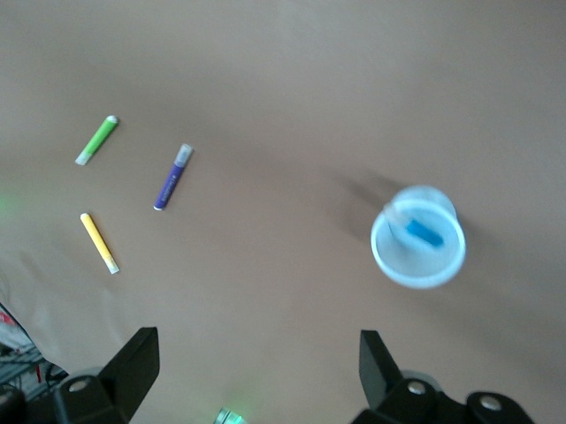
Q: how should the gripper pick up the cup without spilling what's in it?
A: grip it gently and keep it upright
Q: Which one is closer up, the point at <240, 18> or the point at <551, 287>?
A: The point at <551, 287>
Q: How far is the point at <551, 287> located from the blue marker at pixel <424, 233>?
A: Roughly 16.6cm
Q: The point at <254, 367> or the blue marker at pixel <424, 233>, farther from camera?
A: The point at <254, 367>
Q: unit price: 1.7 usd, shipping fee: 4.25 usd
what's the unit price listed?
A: the unit price is 1.7 usd.
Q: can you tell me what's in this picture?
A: a few markers are lying on a plain surface near a cup with something blue inside, with black gripper parts at the bottom edge.
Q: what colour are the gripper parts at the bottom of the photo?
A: they're black.
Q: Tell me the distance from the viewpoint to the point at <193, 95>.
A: Roughly 51.4cm
